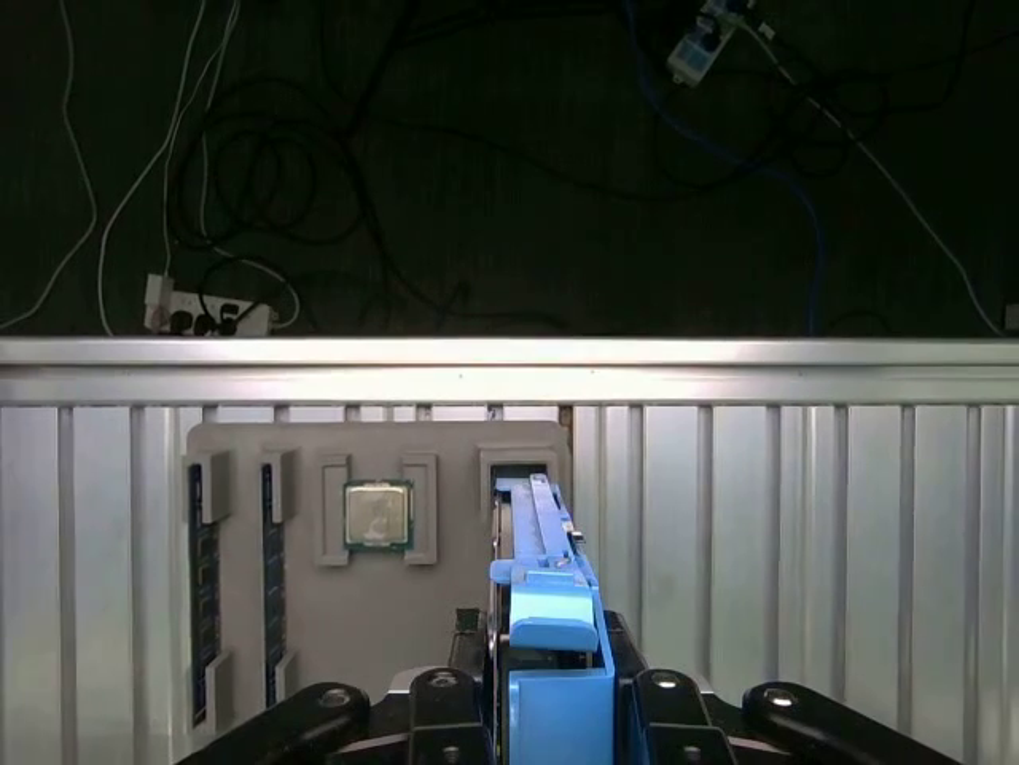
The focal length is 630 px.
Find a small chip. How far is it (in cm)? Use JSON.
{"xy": [376, 502], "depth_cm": 33.2}
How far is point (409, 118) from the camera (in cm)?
117.7
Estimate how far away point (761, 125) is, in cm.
119.9
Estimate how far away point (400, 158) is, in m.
1.18
